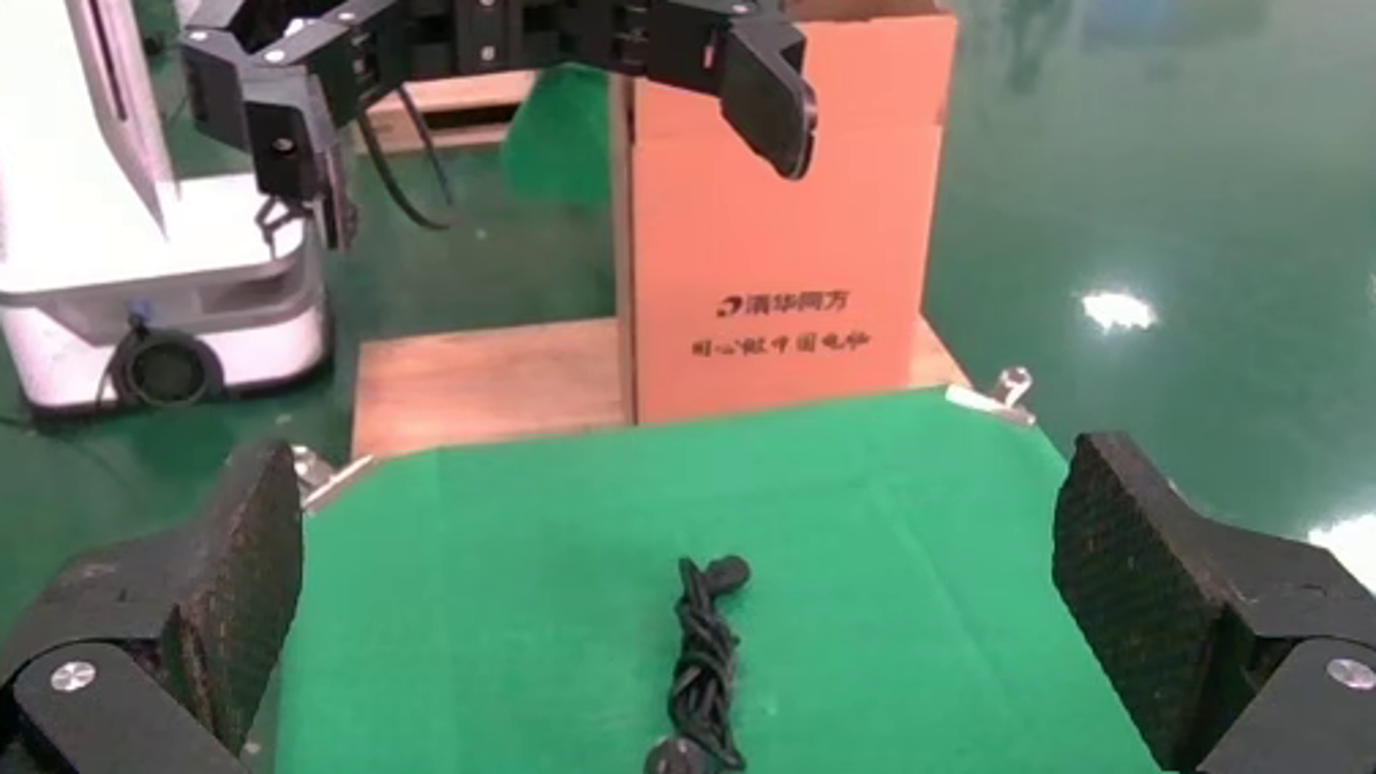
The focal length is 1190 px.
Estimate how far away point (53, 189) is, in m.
1.942
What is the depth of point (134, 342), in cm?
200.7
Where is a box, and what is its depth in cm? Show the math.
Position in the image: (767, 262)
Edges: (617, 195), (935, 182)
Size in the image = sqrt((935 - 617)^2 + (195 - 182)^2) = 318 px
Physical size ≈ 41.3 cm
Distance = focal length * physical size / size in the image = 1190 * 41.3 / 318 = 154.6 cm
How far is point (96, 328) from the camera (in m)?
2.018
